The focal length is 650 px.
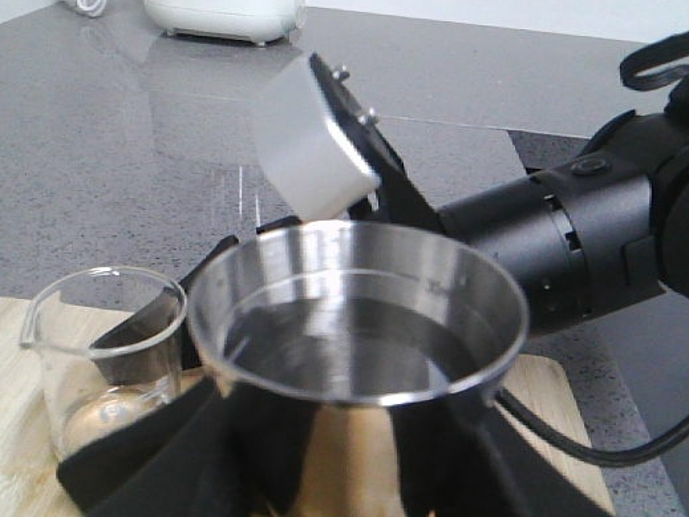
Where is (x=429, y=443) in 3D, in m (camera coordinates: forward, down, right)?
(0.085, 0.024, 0.011)

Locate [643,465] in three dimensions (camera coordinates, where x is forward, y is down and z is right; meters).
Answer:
(0.288, 0.089, 0.129)

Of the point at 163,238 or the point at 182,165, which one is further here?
the point at 182,165

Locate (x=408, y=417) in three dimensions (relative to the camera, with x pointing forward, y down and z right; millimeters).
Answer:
(80, 19, 8)

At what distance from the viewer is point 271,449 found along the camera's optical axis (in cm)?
8.9

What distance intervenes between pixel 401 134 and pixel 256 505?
0.550 m

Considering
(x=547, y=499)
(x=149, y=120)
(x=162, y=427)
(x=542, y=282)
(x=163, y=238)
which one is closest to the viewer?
(x=547, y=499)

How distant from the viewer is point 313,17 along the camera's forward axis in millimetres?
1082

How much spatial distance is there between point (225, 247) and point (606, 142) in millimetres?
166

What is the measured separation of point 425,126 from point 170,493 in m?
0.616

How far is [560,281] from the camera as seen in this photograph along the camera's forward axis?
220 millimetres

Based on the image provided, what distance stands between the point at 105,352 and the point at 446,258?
0.471 feet

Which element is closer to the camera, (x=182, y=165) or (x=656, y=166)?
(x=656, y=166)

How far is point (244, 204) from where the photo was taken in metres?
0.471

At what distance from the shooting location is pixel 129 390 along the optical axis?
227 mm

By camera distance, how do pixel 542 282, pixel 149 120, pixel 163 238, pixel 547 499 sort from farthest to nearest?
pixel 149 120 → pixel 163 238 → pixel 542 282 → pixel 547 499

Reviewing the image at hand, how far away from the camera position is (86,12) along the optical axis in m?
0.925

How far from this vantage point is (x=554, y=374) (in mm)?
308

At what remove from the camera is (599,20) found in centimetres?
112.7

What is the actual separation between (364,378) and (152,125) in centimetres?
52.3

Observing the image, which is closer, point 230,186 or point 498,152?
point 230,186

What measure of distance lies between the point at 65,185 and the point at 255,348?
40.4 centimetres

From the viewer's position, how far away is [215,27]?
84.5 cm
